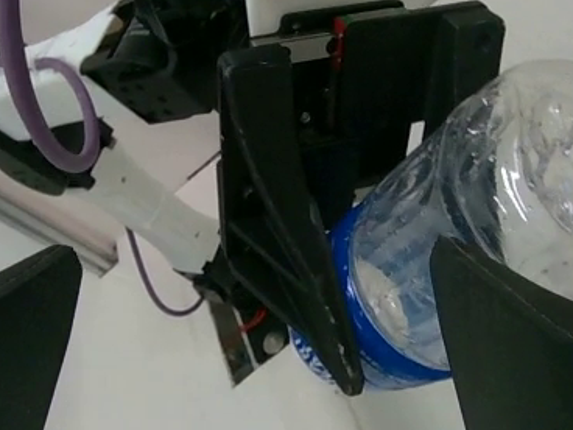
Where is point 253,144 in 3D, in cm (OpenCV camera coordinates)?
(-1.1, -2.4, 20.3)

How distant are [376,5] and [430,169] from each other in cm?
8.8

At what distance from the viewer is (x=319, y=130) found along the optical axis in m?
0.250

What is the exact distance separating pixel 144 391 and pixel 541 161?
2.664ft

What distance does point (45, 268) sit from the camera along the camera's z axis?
128mm

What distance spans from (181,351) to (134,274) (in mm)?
201

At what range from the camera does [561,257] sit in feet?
0.467

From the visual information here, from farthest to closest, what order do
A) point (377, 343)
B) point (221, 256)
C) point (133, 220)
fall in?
point (221, 256)
point (133, 220)
point (377, 343)

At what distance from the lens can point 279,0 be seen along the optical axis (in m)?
0.213

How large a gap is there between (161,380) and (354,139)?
0.693 metres

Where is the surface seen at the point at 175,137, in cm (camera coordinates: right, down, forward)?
(-18.1, -12.6, 99.5)

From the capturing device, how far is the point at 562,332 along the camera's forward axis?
8.8 cm

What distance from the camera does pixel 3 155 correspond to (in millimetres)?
504

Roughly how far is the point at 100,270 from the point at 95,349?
15.3 cm

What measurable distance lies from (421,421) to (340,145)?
457 millimetres

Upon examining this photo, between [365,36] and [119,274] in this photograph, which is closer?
[365,36]

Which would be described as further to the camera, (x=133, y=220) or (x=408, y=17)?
(x=133, y=220)

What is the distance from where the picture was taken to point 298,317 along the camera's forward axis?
0.752 ft

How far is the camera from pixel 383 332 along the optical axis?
199 millimetres

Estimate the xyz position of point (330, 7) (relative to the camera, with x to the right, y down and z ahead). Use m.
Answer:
(0.016, -0.076, 0.221)

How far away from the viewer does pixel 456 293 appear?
131mm

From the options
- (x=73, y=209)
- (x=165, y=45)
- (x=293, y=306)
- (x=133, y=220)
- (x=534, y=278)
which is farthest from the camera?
(x=73, y=209)

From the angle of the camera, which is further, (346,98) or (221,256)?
(221,256)
